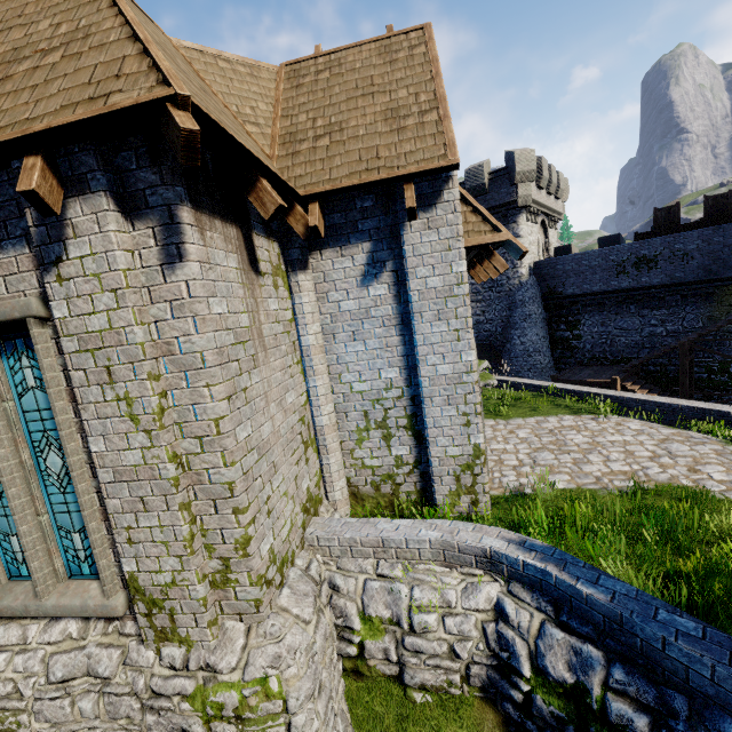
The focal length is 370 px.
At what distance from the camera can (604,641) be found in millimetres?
3891

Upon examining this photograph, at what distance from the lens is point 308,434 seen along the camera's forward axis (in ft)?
21.5

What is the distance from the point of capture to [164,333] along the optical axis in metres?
3.91

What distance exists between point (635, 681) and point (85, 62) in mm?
8075

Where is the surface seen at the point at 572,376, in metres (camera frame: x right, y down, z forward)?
(11.77, 0.62, 20.88)

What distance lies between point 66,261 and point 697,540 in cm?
841

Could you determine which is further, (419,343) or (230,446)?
(419,343)

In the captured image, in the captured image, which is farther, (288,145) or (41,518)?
(288,145)

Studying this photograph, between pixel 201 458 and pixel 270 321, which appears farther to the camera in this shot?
pixel 270 321

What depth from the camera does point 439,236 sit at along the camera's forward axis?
595 cm

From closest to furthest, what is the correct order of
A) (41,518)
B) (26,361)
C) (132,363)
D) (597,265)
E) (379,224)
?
(132,363), (26,361), (41,518), (379,224), (597,265)

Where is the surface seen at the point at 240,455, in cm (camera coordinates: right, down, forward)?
(-146, 104, 425)

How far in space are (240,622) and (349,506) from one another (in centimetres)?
306

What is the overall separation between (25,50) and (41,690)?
7474mm

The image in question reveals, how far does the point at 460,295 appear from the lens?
6062 mm

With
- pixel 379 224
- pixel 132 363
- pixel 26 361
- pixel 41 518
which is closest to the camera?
pixel 132 363

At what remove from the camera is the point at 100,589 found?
4699 millimetres

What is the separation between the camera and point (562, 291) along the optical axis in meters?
24.2

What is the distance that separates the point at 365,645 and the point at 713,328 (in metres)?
20.9

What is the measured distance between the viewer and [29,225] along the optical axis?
3719 millimetres

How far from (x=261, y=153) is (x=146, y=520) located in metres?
5.46

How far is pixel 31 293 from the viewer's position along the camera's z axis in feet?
13.4

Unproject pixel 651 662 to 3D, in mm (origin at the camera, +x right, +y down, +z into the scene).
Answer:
(2772, 2883, 3555)
